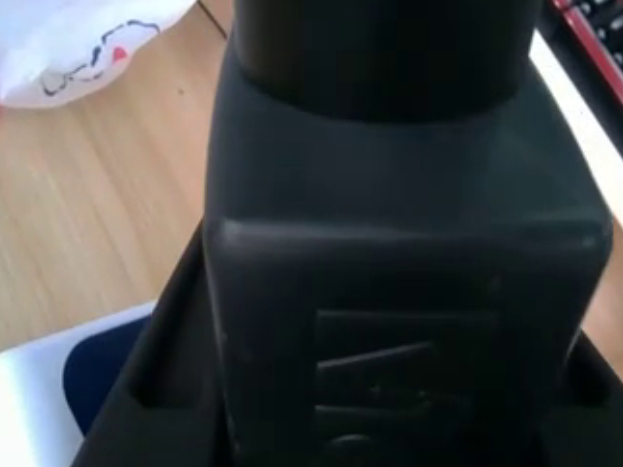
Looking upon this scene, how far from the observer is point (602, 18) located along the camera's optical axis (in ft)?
5.571

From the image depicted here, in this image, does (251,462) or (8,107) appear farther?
(8,107)

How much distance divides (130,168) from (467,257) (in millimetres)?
247

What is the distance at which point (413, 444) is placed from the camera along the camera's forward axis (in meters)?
0.070

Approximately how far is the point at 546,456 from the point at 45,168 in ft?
0.695

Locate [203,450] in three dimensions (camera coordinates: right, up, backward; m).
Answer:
(-0.012, -0.025, -0.073)

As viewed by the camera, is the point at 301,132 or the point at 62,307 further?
the point at 62,307

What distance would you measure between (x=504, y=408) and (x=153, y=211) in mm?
230

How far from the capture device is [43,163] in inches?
9.28

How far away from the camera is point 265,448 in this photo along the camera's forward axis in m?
0.069

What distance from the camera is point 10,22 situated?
8.28 inches

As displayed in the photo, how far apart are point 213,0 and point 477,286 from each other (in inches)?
18.15

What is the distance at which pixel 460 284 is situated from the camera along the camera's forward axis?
2.16 inches

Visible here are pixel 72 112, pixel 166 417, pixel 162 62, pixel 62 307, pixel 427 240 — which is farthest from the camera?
pixel 162 62

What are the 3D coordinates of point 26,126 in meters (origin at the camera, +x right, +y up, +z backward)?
(-0.108, 0.041, -0.239)

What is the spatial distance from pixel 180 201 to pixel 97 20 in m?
0.092

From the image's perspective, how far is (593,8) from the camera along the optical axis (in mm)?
1702

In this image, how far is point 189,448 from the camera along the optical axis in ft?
0.239

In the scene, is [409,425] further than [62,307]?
No

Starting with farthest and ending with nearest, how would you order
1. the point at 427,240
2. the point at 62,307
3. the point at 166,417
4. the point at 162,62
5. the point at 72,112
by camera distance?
the point at 162,62 → the point at 72,112 → the point at 62,307 → the point at 166,417 → the point at 427,240

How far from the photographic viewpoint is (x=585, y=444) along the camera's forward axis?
0.245 feet

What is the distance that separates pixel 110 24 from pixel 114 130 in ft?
0.183

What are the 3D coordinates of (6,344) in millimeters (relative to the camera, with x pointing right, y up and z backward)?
(-88, -32, -181)
